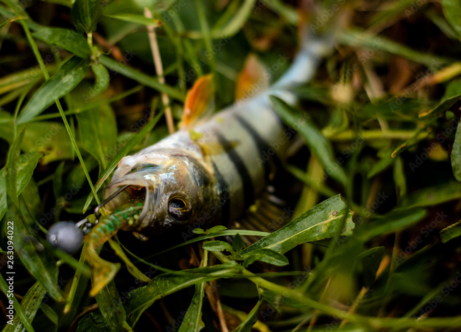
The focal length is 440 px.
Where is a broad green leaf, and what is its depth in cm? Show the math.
Pixel: (168, 288)
Endpoints: (125, 307), (233, 264)
Size in pixels = √((233 − 125)² + (307 − 264)²) = 116 px
Physical size ≈ 3.5 cm
Distance from the camera = focal length × physical size ÷ size in pixels = 440 × 3.5 ÷ 116 = 13.3 cm
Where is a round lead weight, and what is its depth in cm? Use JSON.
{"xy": [65, 236], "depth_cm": 11.6}
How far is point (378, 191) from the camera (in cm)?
19.3
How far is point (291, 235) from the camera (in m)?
0.14
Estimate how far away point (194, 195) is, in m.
0.14
